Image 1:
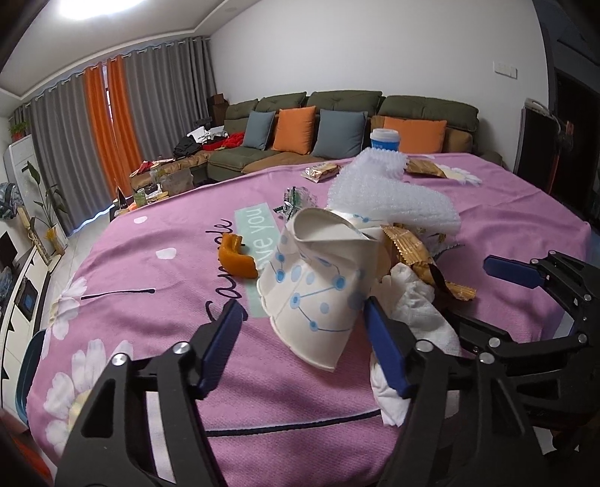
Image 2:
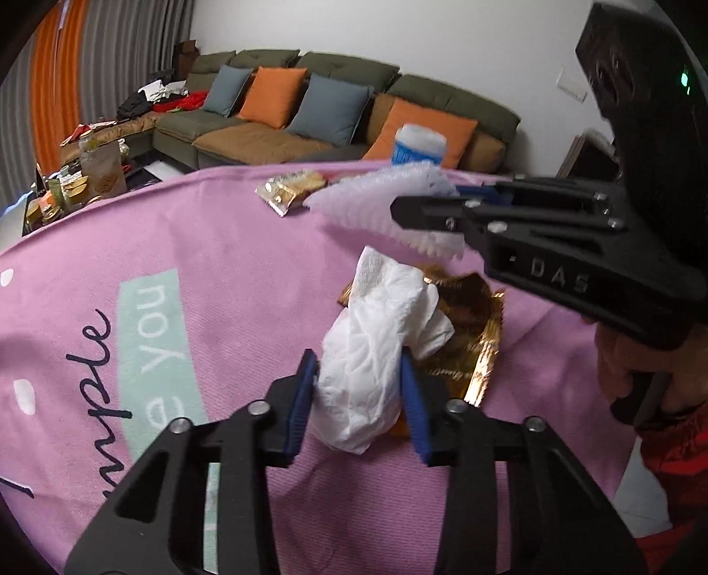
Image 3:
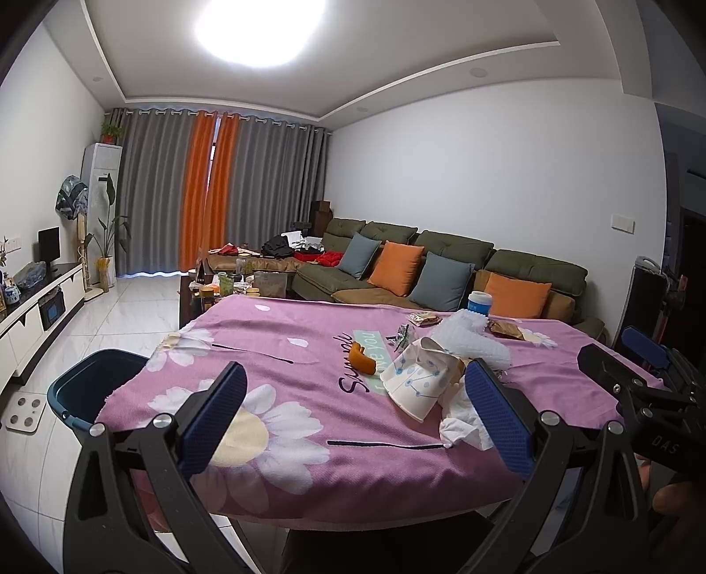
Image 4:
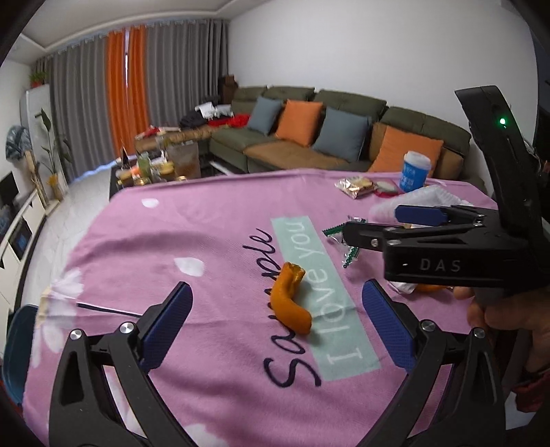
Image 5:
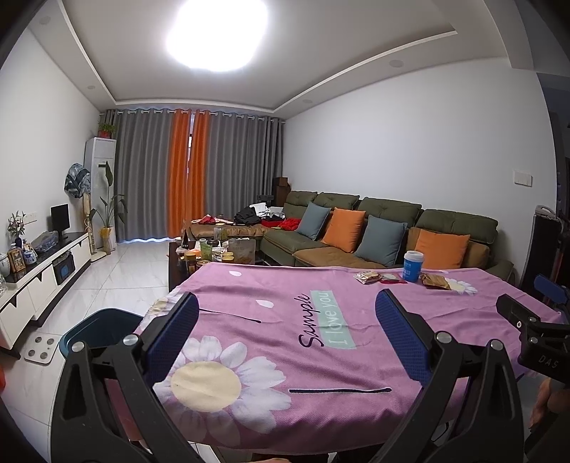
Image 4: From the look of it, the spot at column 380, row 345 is 13.4 cm from the camera.
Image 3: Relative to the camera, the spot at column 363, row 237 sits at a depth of 255.1 cm.
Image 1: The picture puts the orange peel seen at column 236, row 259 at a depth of 18.8 cm.
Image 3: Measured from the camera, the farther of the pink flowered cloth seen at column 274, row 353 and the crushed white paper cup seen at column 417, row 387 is the pink flowered cloth.
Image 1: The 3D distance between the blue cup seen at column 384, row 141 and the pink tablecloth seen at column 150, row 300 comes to 41.1 cm.
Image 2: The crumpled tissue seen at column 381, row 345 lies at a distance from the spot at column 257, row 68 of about 209.0 cm.
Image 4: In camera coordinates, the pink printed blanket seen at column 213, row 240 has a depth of 22.5 cm.
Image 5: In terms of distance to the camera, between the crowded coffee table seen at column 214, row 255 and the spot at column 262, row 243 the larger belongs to the spot at column 262, row 243.
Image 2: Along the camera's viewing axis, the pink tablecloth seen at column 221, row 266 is 15.3 cm out.
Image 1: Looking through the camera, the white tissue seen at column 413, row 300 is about 10.4 cm away.
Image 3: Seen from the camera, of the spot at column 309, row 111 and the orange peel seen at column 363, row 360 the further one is the spot at column 309, row 111.
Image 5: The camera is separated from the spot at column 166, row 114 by 292.6 cm.
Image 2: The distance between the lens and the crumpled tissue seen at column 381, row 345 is 11.0 cm.
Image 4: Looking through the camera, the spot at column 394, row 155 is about 112.5 cm away.
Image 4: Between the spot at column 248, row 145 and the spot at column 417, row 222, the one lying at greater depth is the spot at column 248, row 145.
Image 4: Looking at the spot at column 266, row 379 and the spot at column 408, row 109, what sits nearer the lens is the spot at column 266, row 379.
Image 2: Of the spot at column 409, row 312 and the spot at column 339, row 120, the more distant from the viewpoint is the spot at column 339, row 120.
